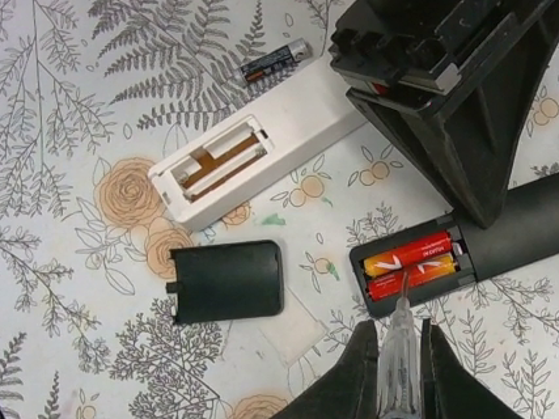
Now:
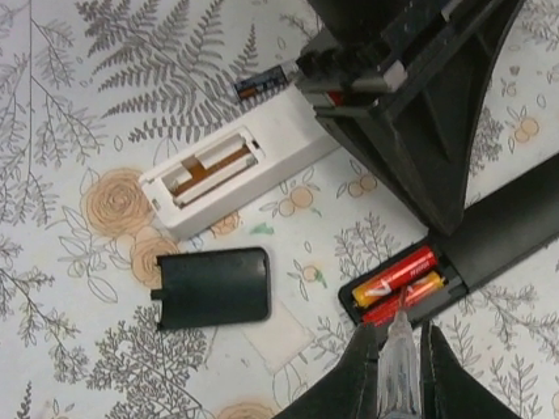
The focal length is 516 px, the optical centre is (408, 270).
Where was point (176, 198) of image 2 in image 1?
[186, 190]
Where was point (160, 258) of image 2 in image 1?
[173, 251]
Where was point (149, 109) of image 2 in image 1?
[157, 94]
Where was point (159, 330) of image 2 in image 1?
[175, 322]
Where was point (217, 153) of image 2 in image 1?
[227, 143]
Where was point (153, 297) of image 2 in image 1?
[169, 290]
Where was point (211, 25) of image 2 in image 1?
[216, 1]
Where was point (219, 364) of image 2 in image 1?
[235, 356]
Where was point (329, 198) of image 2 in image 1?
[340, 187]
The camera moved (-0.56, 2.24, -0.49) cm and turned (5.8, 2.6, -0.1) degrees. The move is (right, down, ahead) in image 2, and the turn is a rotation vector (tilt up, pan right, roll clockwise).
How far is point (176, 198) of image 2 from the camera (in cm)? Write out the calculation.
In image 1: (186, 190)
Lens distortion: small
With the camera's turn undone = (186, 190) rotated by (-5.8, -2.6, 0.1) degrees = (160, 241)
Parallax in y = 241 - 198 = 43 px
Pixels from centre = 241 - 270 = -29 px
Depth = (focal length * move down - pixels from centre * move ahead) / parallax = (516 * 2.24 - (-29) * (-0.49)) / 43 = (1155.84 - 14.21) / 43 = 1141.63 / 43 = 26.5 cm
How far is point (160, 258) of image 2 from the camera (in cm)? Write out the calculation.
In image 1: (173, 251)
Lens distortion: small
With the camera's turn undone = (173, 251) rotated by (-5.8, -2.6, 0.1) degrees = (144, 303)
Parallax in y = 303 - 258 = 45 px
Pixels from centre = 303 - 270 = 33 px
Depth = (focal length * move down - pixels from centre * move ahead) / parallax = (516 * 2.24 - 33 * (-0.49)) / 45 = (1155.84 - (-16.17)) / 45 = 1172.01 / 45 = 26.0 cm
